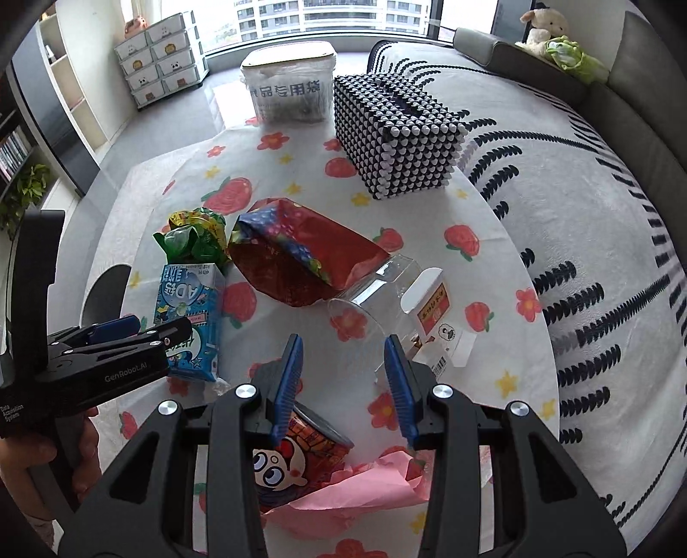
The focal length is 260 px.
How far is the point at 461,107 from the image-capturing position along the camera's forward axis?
0.449 meters

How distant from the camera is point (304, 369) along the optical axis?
23.7 cm

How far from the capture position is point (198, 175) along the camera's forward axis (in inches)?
14.44

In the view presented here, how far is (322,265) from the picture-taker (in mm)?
226

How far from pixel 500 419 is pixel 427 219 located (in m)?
0.283

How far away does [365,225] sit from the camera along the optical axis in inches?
12.27

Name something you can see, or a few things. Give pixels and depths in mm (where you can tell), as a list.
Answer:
- clear tub (292,90)
- red can (296,451): 149 mm
- black studded box (395,133): 236 mm
- clear plastic box (387,301)

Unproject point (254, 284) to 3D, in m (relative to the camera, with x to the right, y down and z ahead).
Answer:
(-0.087, 0.008, 0.249)

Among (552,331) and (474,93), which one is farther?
(474,93)

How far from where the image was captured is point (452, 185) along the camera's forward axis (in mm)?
347

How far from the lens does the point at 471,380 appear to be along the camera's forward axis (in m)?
0.228

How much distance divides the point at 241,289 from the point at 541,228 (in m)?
0.416

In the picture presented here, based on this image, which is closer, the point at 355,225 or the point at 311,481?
the point at 311,481

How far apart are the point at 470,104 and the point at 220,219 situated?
0.555 m

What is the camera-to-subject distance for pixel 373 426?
0.212 metres

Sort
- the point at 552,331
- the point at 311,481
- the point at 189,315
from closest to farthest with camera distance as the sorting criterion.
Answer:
1. the point at 311,481
2. the point at 189,315
3. the point at 552,331

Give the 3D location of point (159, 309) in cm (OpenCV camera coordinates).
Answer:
(-18.3, 3.3, 21.5)

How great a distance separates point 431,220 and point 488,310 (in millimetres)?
132
